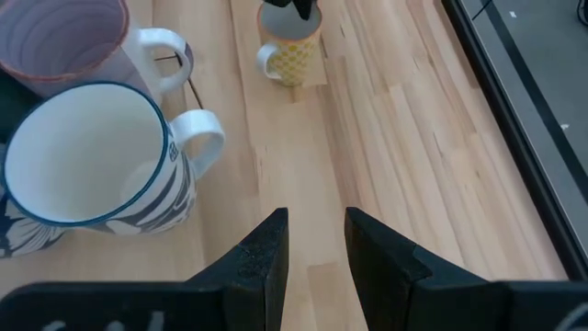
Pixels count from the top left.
(1) From the camera, which is not to the left of the other, the blue-flowered mug at (101, 174) or the handle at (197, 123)?
Solution: the handle
(2) Sweeping a ruler's edge top-to-bottom across the picture, which object does it meet first, the handle or the blue-flowered mug at (101, 174)?
Solution: the handle
(3) In the camera's view, would moving the gripper a little to the right bring it sideways nearer to the handle?
Solution: no
(4) Would someone who claims the blue-flowered mug at (101, 174) lies right of the image centre be mistaken?
Solution: yes
(5) Moving the blue-flowered mug at (101, 174) and the yellow mug at (290, 33) only sideways so that one eclipses the other as seen from the camera, which gets eclipsed, the blue-flowered mug at (101, 174) or the yellow mug at (290, 33)?
Solution: the yellow mug
